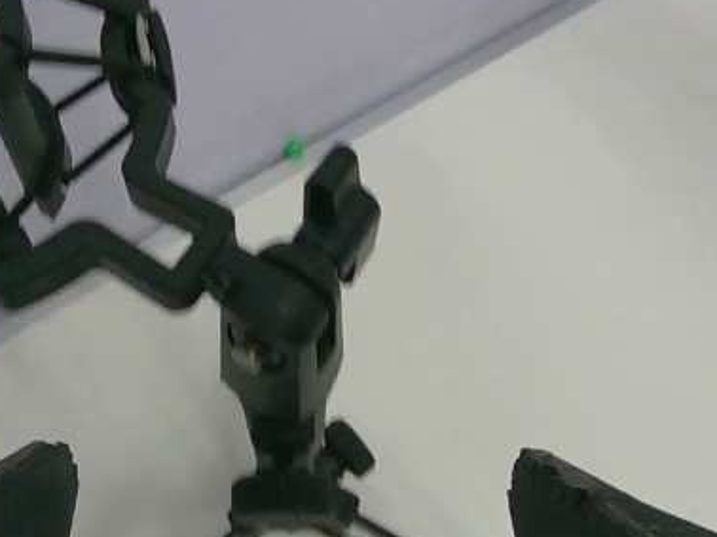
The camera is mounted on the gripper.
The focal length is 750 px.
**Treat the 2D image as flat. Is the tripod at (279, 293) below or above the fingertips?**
above

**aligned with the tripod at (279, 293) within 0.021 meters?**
no

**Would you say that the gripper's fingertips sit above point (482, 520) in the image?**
yes

